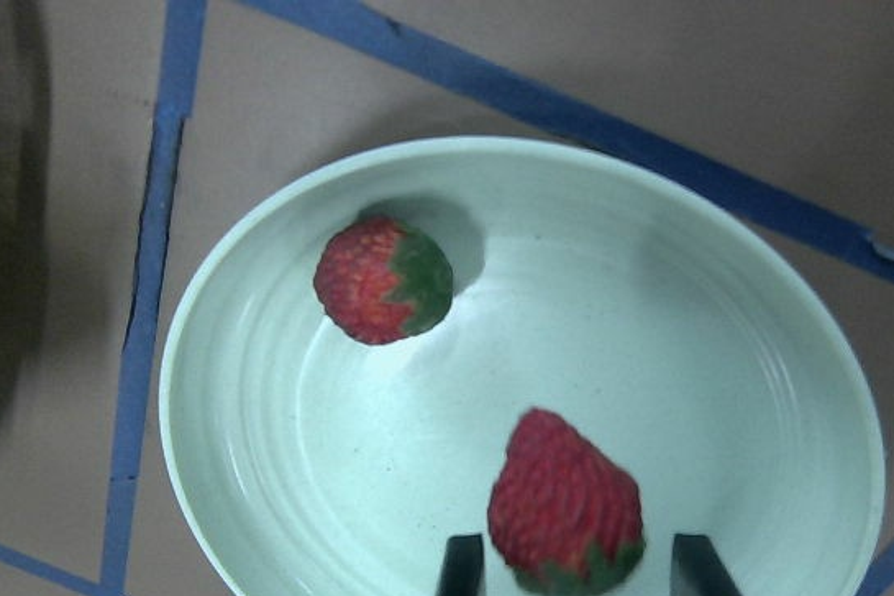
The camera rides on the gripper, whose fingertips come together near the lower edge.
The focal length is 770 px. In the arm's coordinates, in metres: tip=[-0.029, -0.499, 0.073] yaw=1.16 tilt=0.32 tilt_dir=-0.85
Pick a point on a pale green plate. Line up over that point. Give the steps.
Pale green plate: pixel (619, 304)
Going straight down, the gripper lands at: (580, 577)
Error right in the image ≈ 0.003 m
Error up in the image ≈ 0.036 m
Image right, in the arm's axes = (cos(yaw), sin(yaw)) = (cos(1.16), sin(1.16)) = (0.399, 0.917)
Image up, in the arm's axes = (-sin(yaw), cos(yaw)) = (-0.917, 0.399)
Move = error right * image right + error up * image up = 0.003 * (0.399, 0.917) + 0.036 * (-0.917, 0.399) = (-0.032, 0.017) m
Target = tip + move = (-0.029, -0.499) + (-0.032, 0.017) = (-0.061, -0.482) m
Distance to move = sqrt((-0.032)^2 + 0.017^2) = 0.036 m
Already lined up (within 0.02 m)? 0.036 >= 0.02, so no
